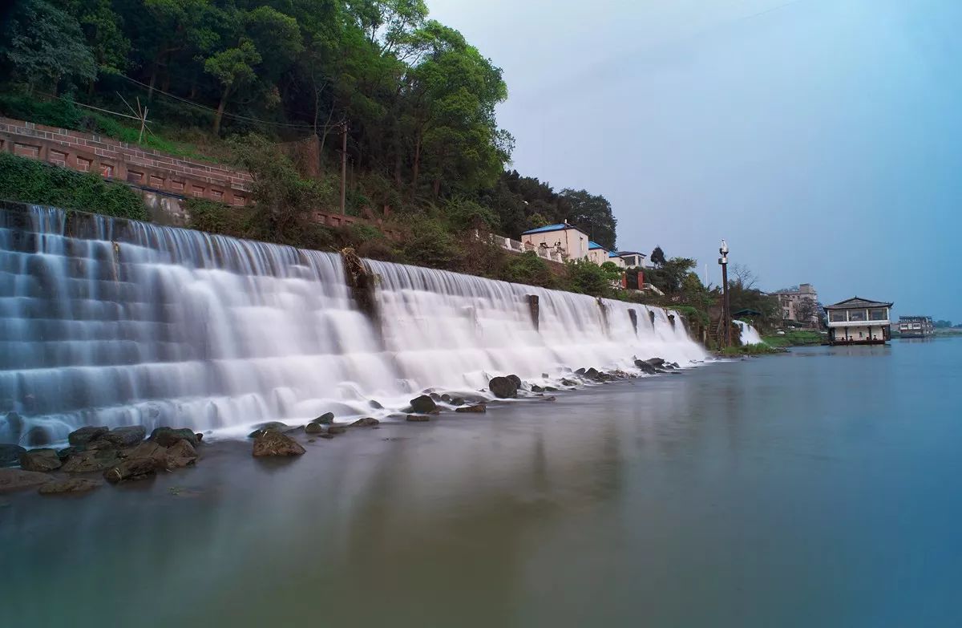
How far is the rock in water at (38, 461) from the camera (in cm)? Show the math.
Opposite edges: (20, 461), (61, 461)
Physical size ≈ 39.5 cm
Size in pixels = 61 - 20 = 41 px
Focal length ≈ 540 px
Distance = focal length * physical size / size in pixels = 540 * 39.5 / 41 = 520.2 cm
